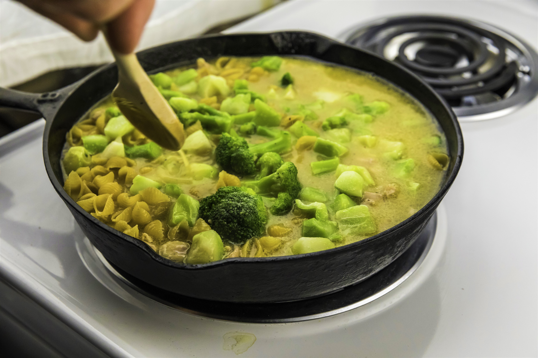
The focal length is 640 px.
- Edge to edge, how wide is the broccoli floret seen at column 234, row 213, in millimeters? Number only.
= 40
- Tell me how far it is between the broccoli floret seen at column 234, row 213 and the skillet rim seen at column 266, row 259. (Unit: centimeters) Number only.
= 6.7
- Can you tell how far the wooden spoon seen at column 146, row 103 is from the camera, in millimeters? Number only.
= 437
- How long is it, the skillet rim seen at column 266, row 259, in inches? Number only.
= 11.3
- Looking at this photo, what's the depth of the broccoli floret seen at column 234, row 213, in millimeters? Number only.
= 464
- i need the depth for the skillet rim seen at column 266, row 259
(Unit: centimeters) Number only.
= 40.7
